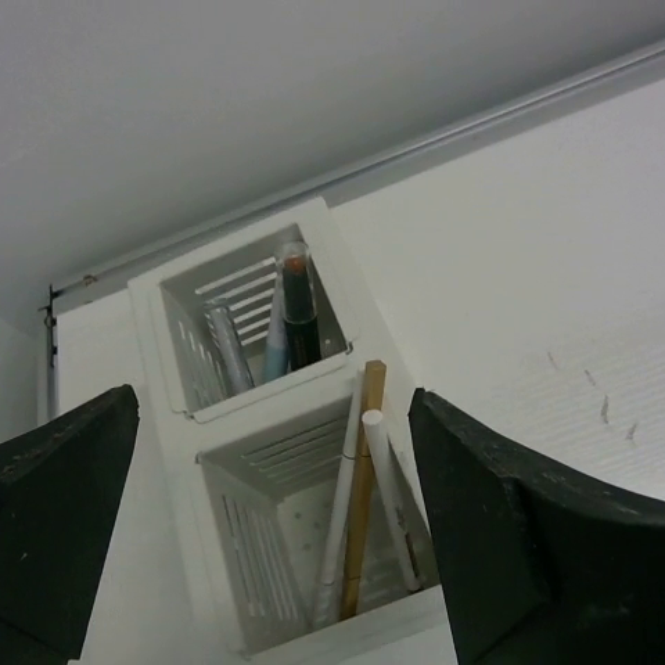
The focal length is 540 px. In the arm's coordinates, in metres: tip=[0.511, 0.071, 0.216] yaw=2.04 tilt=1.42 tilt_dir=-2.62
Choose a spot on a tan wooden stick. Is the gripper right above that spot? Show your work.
Tan wooden stick: at (373, 374)
Where the gripper would land: (348, 486)
Error right in the image ≈ 0.021 m
Error up in the image ≈ 0.028 m
Image right, in the arm's axes = (cos(yaw), sin(yaw)) = (cos(2.04), sin(2.04)) = (-0.452, 0.892)
Image up, in the arm's axes = (-sin(yaw), cos(yaw)) = (-0.892, -0.452)
Move = error right * image right + error up * image up = 0.021 * (-0.452, 0.892) + 0.028 * (-0.892, -0.452) = (-0.034, 0.006) m
New position = tip + move = (0.511, 0.071) + (-0.034, 0.006) = (0.477, 0.077) m
Distance to move = sqrt((-0.034)^2 + 0.006^2) = 0.035 m
Lined up (within 0.02 m)? 0.035 >= 0.02, so no
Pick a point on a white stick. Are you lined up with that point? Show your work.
White stick: at (373, 421)
Where the gripper would land: (348, 486)
Error right in the image ≈ 0.018 m
Error up in the image ≈ 0.013 m
Image right, in the arm's axes = (cos(yaw), sin(yaw)) = (cos(2.04), sin(2.04)) = (-0.452, 0.892)
Image up, in the arm's axes = (-sin(yaw), cos(yaw)) = (-0.892, -0.452)
Move = error right * image right + error up * image up = 0.018 * (-0.452, 0.892) + 0.013 * (-0.892, -0.452) = (-0.020, 0.010) m
New position = tip + move = (0.511, 0.071) + (-0.020, 0.010) = (0.491, 0.081) m
Distance to move = sqrt((-0.020)^2 + 0.010^2) = 0.022 m
Lined up (within 0.02 m)? 0.022 >= 0.02, so no
